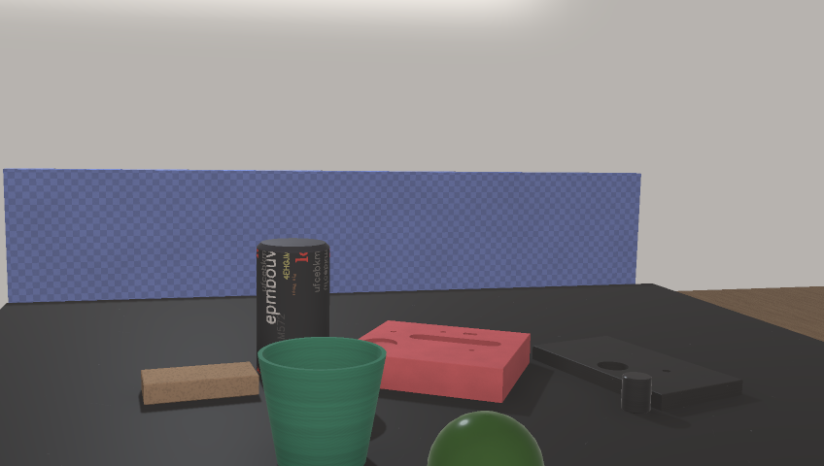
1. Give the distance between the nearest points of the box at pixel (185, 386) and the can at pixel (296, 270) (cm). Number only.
0.9
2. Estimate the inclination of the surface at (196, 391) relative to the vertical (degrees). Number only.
0
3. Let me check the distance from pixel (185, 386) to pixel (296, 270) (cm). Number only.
13.4
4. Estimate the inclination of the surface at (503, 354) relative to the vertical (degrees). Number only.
90
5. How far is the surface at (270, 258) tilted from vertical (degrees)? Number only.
0
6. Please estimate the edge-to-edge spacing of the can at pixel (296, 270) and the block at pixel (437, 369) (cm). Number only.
1.7
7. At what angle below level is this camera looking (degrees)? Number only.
7
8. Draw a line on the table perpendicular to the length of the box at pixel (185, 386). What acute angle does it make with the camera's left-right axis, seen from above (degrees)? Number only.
69
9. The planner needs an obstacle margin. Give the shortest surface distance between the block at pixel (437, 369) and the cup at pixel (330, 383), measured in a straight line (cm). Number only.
12.7
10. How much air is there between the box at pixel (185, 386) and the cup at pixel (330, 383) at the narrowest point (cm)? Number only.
11.9
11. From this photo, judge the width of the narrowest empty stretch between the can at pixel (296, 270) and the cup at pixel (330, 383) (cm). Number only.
13.3
